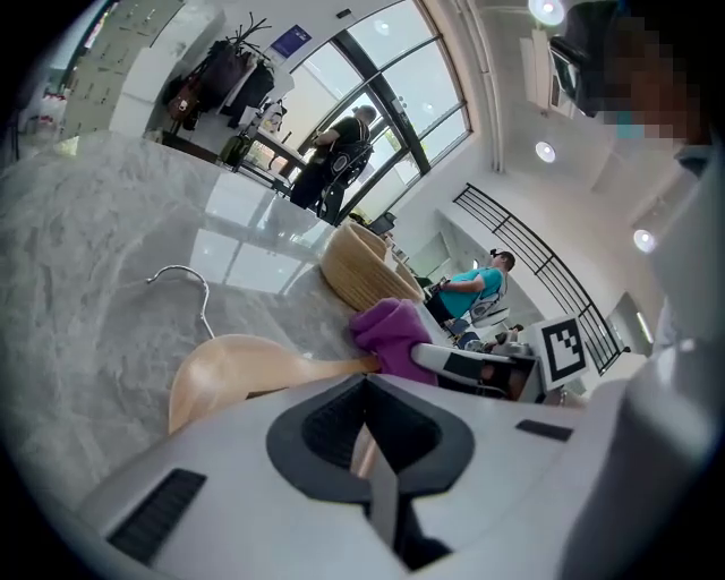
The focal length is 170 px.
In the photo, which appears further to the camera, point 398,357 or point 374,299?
point 374,299

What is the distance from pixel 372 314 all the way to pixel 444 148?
5.173 m

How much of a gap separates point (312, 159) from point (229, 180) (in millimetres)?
1390

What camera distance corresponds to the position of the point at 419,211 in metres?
4.211

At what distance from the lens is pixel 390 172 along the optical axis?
3367 millimetres

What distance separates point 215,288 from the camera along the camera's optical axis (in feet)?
0.415

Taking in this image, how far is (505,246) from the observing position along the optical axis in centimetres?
343.4

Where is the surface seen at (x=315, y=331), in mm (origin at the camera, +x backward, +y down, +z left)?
(-189, 48, 52)

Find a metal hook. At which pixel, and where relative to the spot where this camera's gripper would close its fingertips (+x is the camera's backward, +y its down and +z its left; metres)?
(206, 289), offset (-0.008, -0.053, 0.141)

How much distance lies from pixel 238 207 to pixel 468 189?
5.846m

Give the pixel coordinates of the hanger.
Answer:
(238, 369)

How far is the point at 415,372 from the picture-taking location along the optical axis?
0.186 meters

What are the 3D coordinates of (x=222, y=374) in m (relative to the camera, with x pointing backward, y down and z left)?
(-0.085, 0.055, 0.088)

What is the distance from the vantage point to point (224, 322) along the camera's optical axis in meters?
0.115

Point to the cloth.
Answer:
[392, 334]

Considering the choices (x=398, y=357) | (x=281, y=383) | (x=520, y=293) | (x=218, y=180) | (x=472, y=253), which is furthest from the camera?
(x=472, y=253)

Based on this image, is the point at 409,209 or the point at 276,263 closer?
the point at 276,263

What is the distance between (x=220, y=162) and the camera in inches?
64.12

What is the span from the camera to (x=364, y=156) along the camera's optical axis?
52.05 inches

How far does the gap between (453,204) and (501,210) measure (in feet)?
4.365
